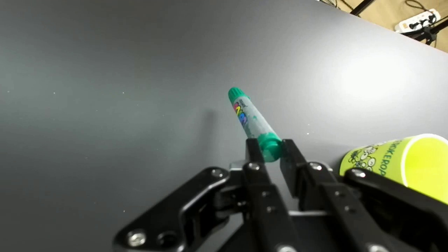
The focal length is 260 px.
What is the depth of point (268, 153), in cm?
17.2
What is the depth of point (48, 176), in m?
0.263
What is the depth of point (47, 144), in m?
0.269
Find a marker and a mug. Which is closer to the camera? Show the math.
Marker: pixel (255, 120), depth ≈ 20.2 cm
Mug: pixel (393, 158), depth ≈ 27.5 cm
Depths: 20.2 < 27.5
Answer: marker
